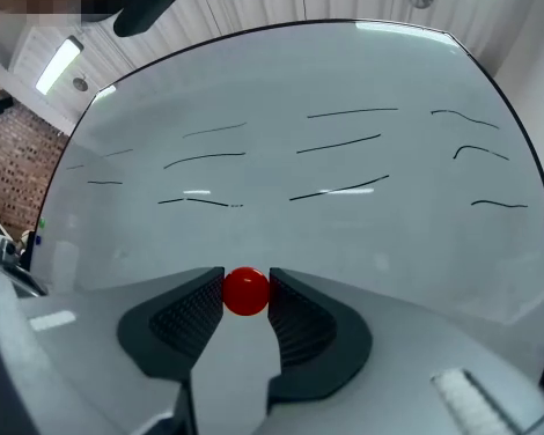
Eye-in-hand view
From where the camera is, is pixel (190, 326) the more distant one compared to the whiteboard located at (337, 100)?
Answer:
no
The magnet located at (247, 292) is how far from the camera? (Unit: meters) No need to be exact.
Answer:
0.11 m from the camera.
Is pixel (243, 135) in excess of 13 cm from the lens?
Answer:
yes
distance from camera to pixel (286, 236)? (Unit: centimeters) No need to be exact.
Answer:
Pixel (286, 236) sits about 16 cm away.
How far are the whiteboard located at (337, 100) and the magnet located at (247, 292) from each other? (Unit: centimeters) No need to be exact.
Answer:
That's roughly 23 cm.
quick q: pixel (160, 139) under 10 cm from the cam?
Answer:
no
